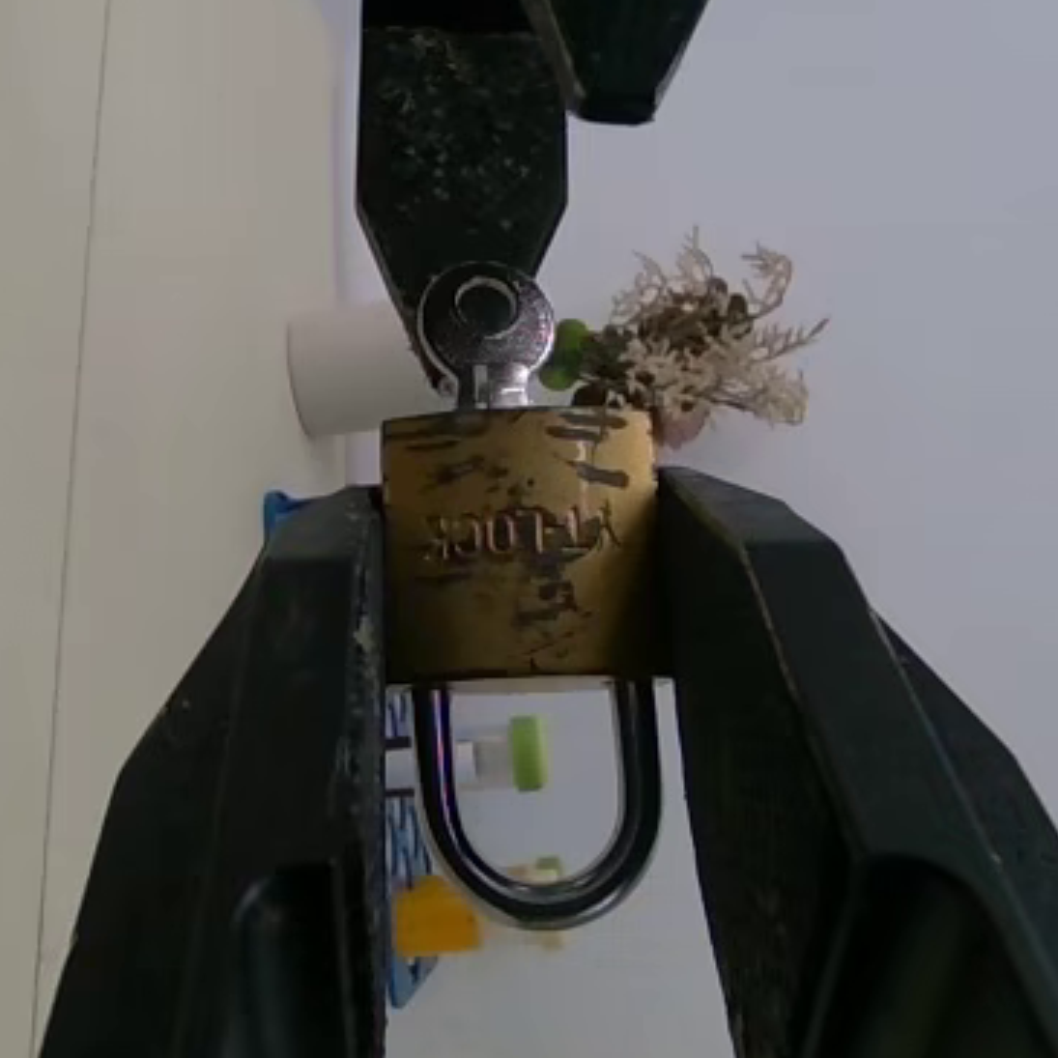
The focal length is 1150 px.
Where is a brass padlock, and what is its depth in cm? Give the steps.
Pixel: (514, 505)
Endpoints: (516, 410), (523, 679)
Size in pixels = √((523 - 516)² + (679 - 410)²) = 269 px
Actual size ≈ 2.2 cm
Depth = focal length · actual size / size in pixels = 1150 · 2.2 / 269 = 9.4 cm
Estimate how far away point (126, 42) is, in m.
0.431
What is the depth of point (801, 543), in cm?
8.0
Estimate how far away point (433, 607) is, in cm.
9.4
